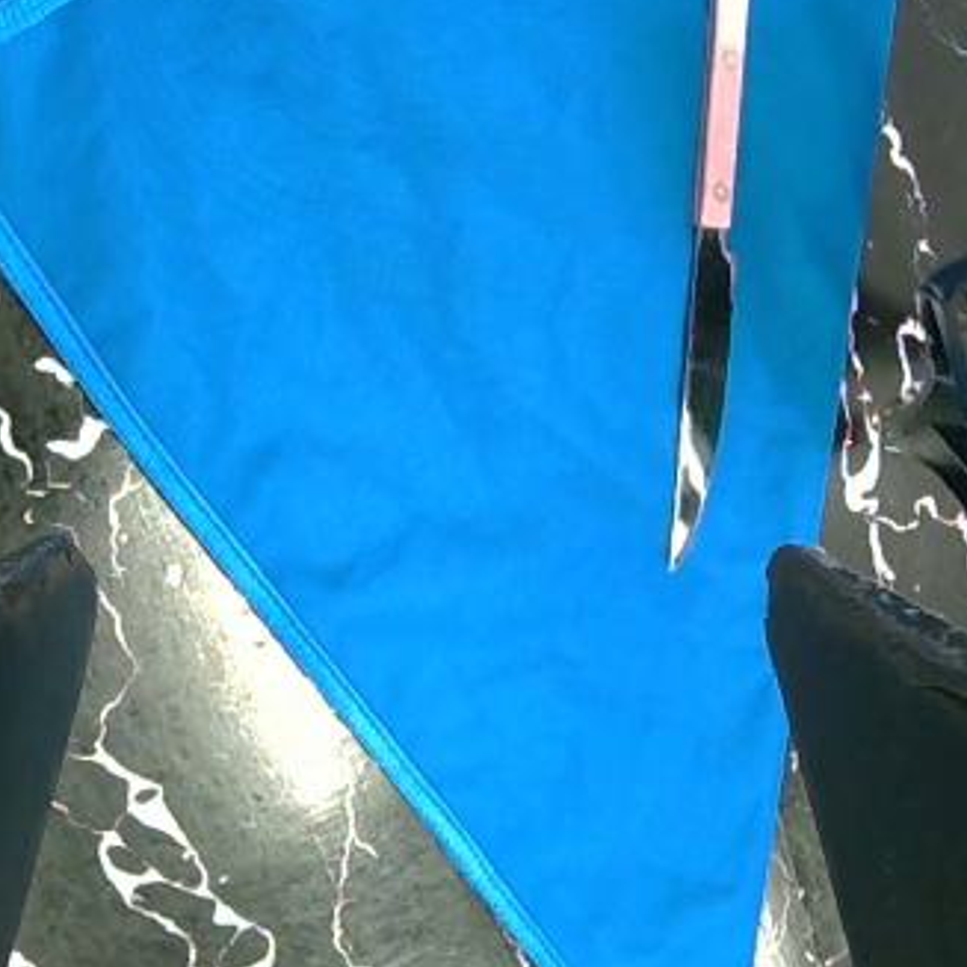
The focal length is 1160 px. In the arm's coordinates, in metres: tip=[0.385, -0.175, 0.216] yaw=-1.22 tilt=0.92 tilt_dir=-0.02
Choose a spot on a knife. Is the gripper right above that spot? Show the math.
Knife: at (714, 279)
Spot straight below the gripper: (139, 461)
Error right in the picture: about 0.200 m
Error up in the picture: about 0.062 m
Picture right, in the arm's axes = (cos(yaw), sin(yaw)) = (cos(-1.22), sin(-1.22)) = (0.344, -0.939)
Picture up, in the arm's axes = (-sin(yaw), cos(yaw)) = (0.939, 0.344)
Move = error right * picture right + error up * picture up = 0.200 * (0.344, -0.939) + 0.062 * (0.939, 0.344) = (0.127, -0.166) m
New position = tip + move = (0.385, -0.175) + (0.127, -0.166) = (0.512, -0.341) m
Distance to move = sqrt(0.127^2 + (-0.166)^2) = 0.209 m
Lined up (within 0.02 m)? 0.209 >= 0.02, so no
